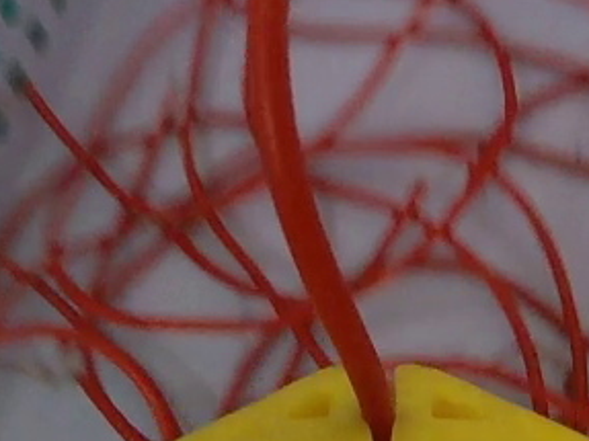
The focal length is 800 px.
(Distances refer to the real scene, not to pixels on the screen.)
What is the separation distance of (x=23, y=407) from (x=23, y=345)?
0.016m

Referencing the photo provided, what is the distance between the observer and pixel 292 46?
24.1 cm

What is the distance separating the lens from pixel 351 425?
0.079 metres

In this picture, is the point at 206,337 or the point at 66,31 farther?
the point at 66,31

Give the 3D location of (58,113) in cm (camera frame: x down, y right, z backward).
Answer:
(-3.3, -7.1, -24.9)

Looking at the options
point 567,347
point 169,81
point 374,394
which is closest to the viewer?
point 374,394

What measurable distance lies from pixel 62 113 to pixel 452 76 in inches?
4.63

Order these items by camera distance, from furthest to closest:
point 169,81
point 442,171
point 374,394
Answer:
point 169,81 → point 442,171 → point 374,394

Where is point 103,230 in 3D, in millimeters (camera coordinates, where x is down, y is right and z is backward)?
(2, -52, -233)

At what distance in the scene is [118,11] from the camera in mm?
259

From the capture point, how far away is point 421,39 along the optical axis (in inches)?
8.98

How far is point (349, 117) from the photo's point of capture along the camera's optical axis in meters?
0.224

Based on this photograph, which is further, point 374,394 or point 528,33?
point 528,33

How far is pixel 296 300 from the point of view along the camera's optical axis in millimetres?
207

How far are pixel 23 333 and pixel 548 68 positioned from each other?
15.7 centimetres

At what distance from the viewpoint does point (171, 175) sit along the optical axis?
23.3cm

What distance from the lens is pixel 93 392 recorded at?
0.209 metres

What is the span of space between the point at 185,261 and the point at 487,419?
15.2 centimetres

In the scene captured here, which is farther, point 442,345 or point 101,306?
point 101,306

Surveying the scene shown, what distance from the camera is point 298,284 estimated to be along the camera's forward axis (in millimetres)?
211

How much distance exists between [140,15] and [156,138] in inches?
1.85

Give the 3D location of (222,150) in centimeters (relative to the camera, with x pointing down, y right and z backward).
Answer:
(-2.0, -2.0, -23.2)

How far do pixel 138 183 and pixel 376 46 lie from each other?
0.258 ft
